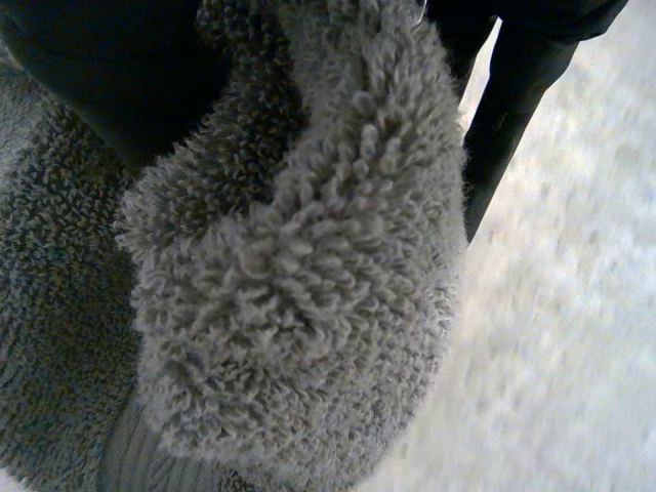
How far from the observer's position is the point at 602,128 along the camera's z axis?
2.216 feet

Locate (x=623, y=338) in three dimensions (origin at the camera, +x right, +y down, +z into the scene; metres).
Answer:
(0.421, 0.135, 0.562)

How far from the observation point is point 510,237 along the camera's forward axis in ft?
1.877

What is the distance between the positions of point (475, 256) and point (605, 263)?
216 millimetres

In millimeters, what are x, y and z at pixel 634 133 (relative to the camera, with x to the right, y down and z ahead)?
(535, -188, 689)

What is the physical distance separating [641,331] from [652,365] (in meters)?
0.046

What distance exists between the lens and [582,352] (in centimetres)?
54.2

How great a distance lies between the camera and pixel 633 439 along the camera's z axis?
0.520 m

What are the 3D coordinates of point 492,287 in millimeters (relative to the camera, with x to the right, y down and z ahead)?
(226, 60, 542)

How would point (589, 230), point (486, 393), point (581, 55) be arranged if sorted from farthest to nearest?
point (581, 55) > point (589, 230) > point (486, 393)

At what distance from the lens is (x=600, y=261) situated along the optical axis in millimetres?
592

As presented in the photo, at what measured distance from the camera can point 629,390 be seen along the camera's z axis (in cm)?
54.0

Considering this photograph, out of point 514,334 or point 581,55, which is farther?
point 581,55

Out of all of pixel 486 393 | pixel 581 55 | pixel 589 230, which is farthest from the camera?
pixel 581 55

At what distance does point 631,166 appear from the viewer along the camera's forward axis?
2.178ft

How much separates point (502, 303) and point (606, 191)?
284 millimetres

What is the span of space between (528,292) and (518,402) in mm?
145

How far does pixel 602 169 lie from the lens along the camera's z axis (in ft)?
2.125

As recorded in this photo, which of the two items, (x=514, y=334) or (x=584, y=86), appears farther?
(x=584, y=86)

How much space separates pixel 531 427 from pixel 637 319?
243mm

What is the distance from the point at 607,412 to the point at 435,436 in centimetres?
24.7

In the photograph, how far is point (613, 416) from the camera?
0.523 meters

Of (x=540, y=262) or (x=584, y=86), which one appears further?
(x=584, y=86)
